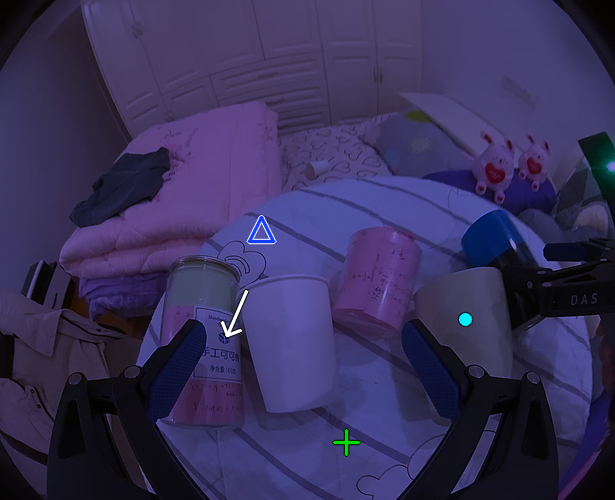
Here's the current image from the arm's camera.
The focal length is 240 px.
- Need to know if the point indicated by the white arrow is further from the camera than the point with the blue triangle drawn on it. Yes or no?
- No
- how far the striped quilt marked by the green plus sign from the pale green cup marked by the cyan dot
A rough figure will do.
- ~125 millimeters
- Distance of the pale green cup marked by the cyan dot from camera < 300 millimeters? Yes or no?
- Yes
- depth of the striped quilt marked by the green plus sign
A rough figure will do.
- ~136 millimeters
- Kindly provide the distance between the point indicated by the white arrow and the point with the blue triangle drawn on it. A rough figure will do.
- ~142 millimeters
